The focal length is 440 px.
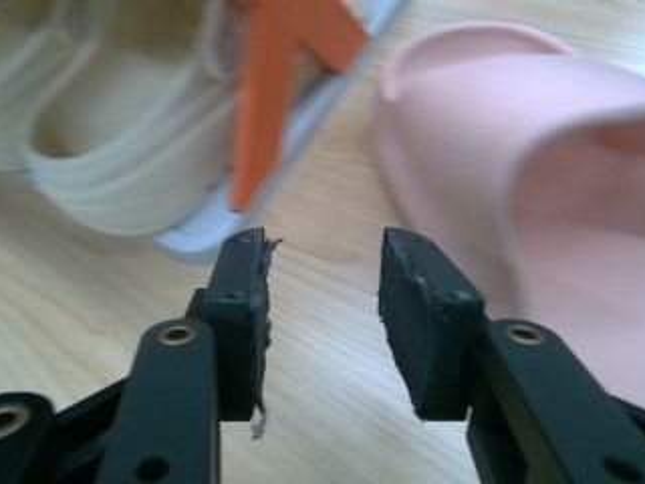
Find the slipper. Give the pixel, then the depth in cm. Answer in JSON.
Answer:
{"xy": [587, 172], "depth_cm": 19.8}

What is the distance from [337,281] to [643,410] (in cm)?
14.0

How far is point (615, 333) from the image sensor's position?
170mm

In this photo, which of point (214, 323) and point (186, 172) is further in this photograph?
point (186, 172)

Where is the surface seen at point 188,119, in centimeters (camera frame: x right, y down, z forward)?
(-6.1, -5.5, 19.3)

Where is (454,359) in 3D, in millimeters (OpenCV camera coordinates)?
(23, 21, 79)

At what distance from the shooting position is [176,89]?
0.616 feet

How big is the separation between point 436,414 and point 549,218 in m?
0.142

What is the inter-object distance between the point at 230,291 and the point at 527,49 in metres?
0.200

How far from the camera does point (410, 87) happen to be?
193 millimetres

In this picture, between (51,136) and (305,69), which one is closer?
(51,136)

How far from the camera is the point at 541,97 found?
0.143m

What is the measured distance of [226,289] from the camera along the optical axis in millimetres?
78

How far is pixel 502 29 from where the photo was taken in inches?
8.42

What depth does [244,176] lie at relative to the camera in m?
0.205

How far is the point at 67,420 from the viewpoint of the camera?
60 millimetres

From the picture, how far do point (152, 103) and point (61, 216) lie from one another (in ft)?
0.301

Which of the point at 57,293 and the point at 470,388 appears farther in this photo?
the point at 57,293
